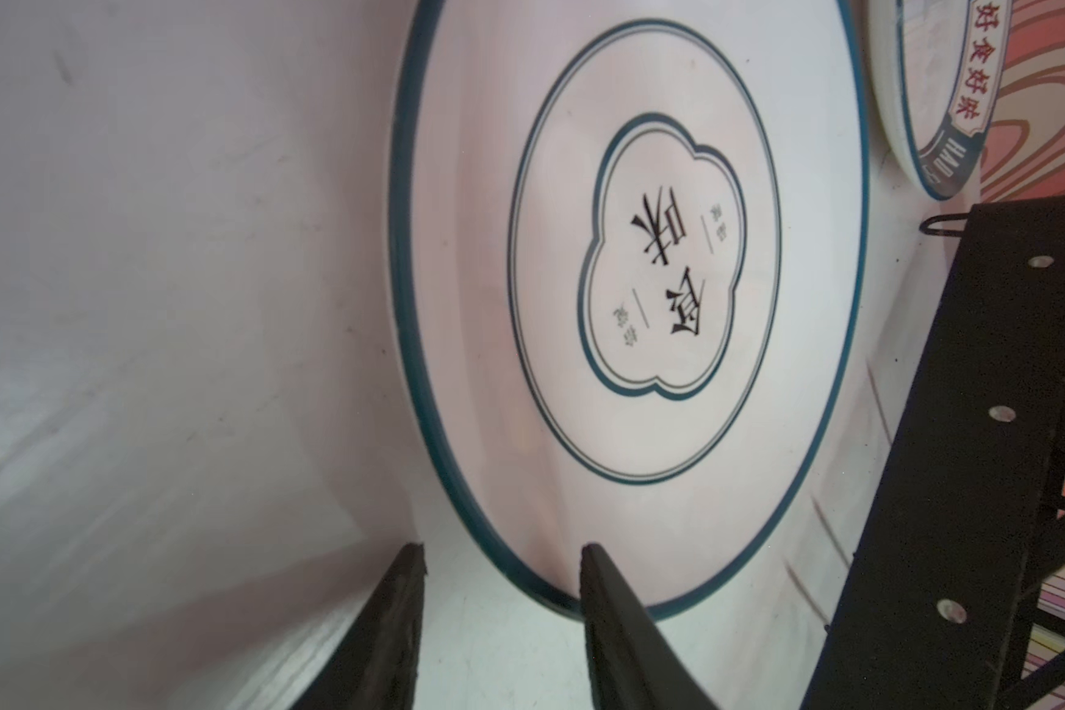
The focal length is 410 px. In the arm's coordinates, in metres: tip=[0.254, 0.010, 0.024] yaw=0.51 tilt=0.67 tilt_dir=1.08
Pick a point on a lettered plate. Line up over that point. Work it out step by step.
Lettered plate: at (626, 177)
Spot straight below the gripper: (464, 537)
Gap right in the image: about 0.047 m
Gap up in the image: about 0.090 m
Image right, in the arm's axes = (cos(yaw), sin(yaw)) = (cos(0.51), sin(0.51)) = (0.873, 0.488)
Image up, in the arm's axes = (-sin(yaw), cos(yaw)) = (-0.488, 0.873)
Move = gap right * image right + gap up * image up = 0.047 * (0.873, 0.488) + 0.090 * (-0.488, 0.873) = (-0.003, 0.102) m
New position = tip + move = (0.254, 0.010) + (-0.003, 0.102) = (0.251, 0.112) m
Length of the move = sqrt((-0.003)^2 + 0.102^2) = 0.102 m
Lined up before moving (within 0.02 m)? 0.102 >= 0.02, so no
